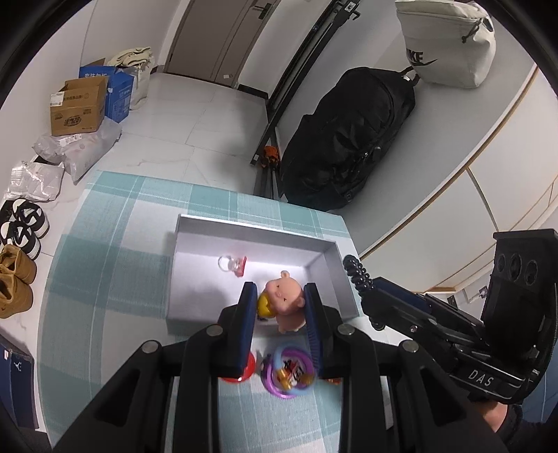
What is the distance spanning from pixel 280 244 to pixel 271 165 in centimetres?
95.8

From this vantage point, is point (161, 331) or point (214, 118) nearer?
point (161, 331)

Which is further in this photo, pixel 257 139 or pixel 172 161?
pixel 257 139

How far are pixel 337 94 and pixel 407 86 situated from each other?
7.31 inches

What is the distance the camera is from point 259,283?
248 millimetres

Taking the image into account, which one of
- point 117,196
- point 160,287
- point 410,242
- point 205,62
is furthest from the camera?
point 205,62

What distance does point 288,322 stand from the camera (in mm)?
117

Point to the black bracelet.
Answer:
[356, 275]

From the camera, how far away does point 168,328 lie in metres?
0.148

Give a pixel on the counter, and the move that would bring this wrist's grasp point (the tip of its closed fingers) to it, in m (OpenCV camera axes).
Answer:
(105, 265), offset (-0.181, -0.006, 0.038)

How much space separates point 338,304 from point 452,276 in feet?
3.648

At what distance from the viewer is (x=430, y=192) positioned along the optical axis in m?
0.355

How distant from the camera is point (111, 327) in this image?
14.1 centimetres

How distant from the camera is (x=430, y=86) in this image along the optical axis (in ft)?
1.072

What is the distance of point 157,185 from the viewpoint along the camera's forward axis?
0.262 m

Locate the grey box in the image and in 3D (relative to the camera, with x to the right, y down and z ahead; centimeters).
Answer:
(251,230), at (-2.7, -0.7, 21.6)

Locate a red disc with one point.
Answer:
(248, 368)

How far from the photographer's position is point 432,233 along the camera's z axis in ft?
1.585

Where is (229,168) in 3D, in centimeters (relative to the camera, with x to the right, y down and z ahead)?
(-25.3, -35.3, 104.5)

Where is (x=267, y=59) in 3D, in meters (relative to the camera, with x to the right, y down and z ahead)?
(-0.113, -1.853, 1.654)

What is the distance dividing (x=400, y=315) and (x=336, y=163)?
1.393 feet
